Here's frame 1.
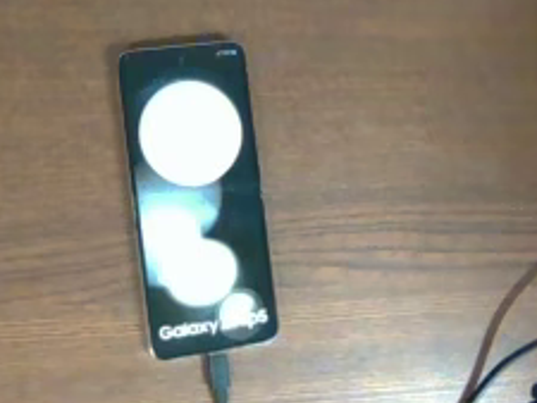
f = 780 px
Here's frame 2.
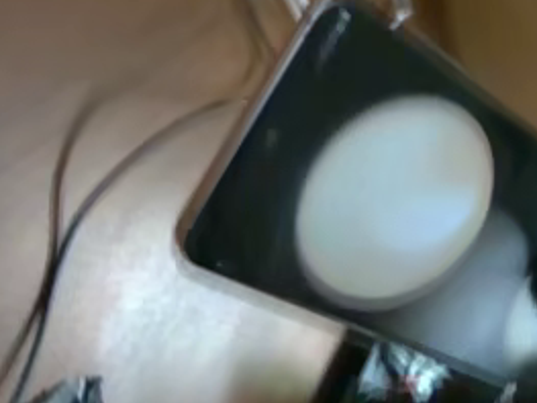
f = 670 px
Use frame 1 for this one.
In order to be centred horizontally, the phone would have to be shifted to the right.
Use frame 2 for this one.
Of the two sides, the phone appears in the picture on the right.
